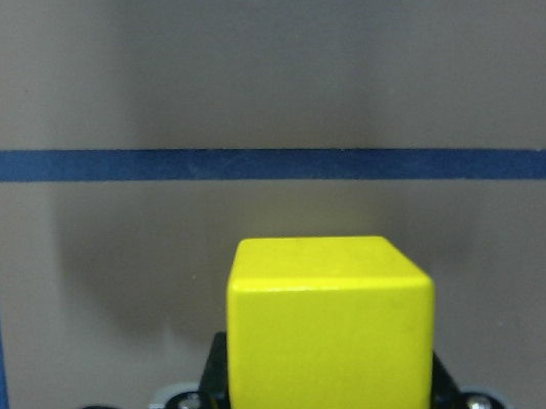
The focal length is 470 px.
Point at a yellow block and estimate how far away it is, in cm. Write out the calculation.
Position in the image: (330, 315)
Endpoints: (228, 343), (432, 343)
Apparent span = 432 - 228 = 204 px
Real span ≈ 4.8 cm
Distance = focal length × real span / apparent span = 470 × 4.8 / 204 = 11.1 cm
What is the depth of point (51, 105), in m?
0.147
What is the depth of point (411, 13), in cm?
15.0
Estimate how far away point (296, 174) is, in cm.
15.5
